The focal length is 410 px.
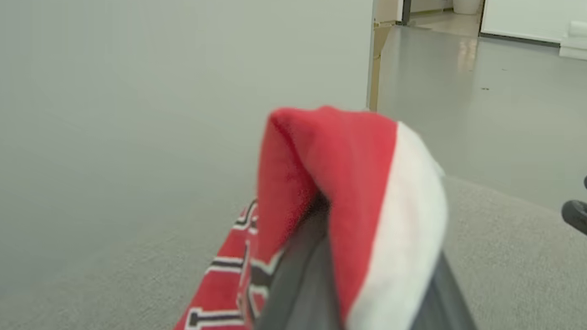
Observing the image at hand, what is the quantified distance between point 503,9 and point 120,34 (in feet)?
12.18

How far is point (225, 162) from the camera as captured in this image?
867mm

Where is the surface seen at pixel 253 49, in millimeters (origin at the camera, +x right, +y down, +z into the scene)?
(-79, -234, 824)

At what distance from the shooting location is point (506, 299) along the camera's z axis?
1.129 ft

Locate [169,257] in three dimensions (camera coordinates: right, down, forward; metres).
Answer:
(-0.115, 0.086, 0.412)

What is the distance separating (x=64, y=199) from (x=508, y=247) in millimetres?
614

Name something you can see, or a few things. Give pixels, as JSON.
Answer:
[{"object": "glossy grey floor", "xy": [550, 124]}]

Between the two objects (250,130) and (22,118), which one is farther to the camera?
(250,130)

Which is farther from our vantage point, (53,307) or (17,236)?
(17,236)

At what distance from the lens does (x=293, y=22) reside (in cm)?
88.0

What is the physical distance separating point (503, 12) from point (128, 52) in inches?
145.70

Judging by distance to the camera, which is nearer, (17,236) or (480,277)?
(480,277)

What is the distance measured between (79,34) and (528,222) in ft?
2.09

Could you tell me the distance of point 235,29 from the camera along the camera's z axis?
779 millimetres

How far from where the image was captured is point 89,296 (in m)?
0.37

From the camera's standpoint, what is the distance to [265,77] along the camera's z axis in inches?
34.28

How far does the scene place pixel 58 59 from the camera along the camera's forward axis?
1.918 ft

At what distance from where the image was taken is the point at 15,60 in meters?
0.55
